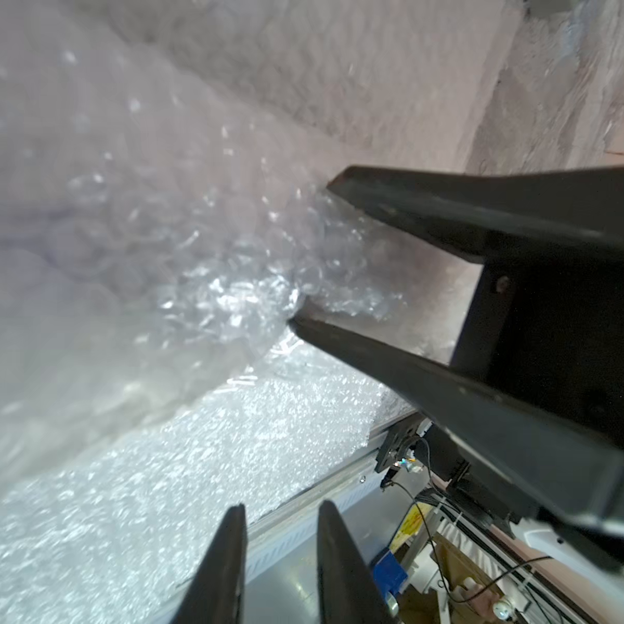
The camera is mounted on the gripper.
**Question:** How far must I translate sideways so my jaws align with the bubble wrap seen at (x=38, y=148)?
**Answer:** Left: 0.060 m

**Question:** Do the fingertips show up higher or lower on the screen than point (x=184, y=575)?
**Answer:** Higher

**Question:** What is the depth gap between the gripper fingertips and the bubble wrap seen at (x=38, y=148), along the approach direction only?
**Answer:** Around 0.033 m

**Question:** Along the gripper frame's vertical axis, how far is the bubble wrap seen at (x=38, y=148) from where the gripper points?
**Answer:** Up: 0.084 m

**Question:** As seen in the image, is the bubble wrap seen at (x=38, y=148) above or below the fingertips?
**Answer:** Above

